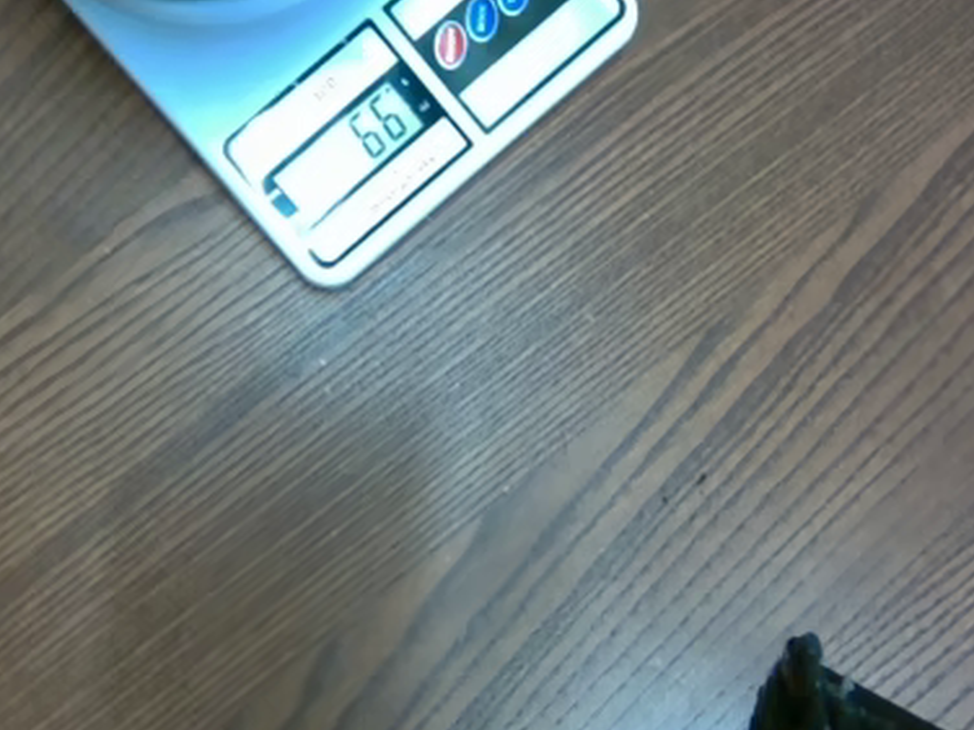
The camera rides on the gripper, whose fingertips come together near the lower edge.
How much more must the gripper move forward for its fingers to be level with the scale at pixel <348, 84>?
23.3 centimetres
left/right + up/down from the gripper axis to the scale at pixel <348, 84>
Left 0.6 centimetres; up 4.2 centimetres
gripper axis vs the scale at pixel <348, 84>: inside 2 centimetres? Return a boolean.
False
